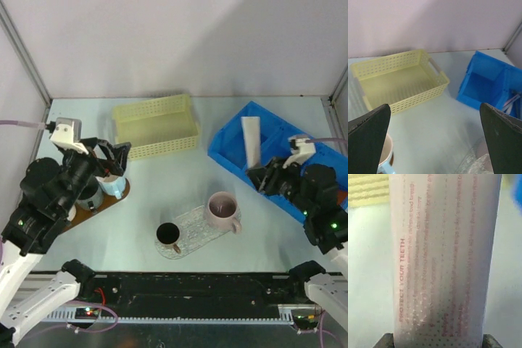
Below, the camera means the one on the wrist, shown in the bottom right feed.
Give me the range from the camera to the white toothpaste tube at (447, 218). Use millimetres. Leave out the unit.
109

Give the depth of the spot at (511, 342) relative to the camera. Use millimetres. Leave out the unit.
382

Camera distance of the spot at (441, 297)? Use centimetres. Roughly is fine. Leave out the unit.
11

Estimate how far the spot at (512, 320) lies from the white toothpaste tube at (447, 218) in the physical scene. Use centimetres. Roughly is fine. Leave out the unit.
30

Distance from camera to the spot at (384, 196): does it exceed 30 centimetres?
Yes.

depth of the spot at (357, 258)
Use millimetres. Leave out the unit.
541

